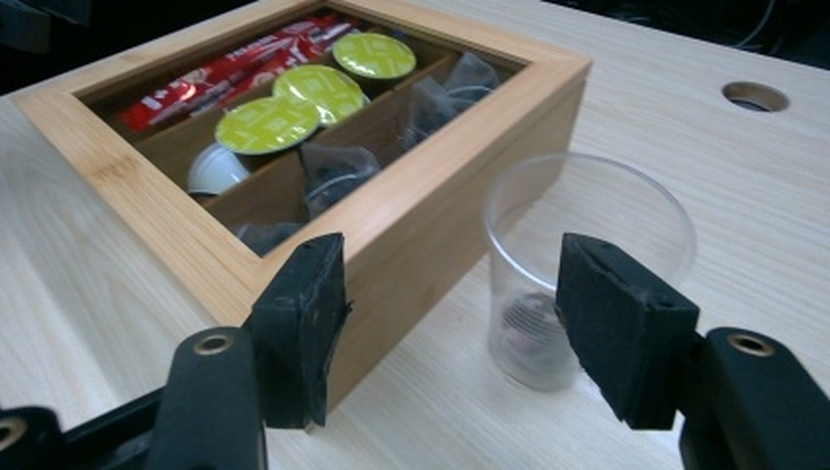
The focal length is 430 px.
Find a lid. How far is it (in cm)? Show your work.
Location: (370, 53)
Edges: (335, 55), (414, 55)
Span in pixels = 414 - 335 = 79 px
Actual span ≈ 5.1 cm
Depth = focal length × actual span / span in pixels = 430 × 5.1 / 79 = 27.8 cm
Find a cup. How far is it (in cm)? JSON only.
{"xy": [574, 192], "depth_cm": 18.0}
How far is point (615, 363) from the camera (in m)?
0.08
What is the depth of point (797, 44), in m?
0.86
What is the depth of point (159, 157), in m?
0.23
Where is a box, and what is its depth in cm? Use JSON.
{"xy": [408, 220], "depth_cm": 16.7}
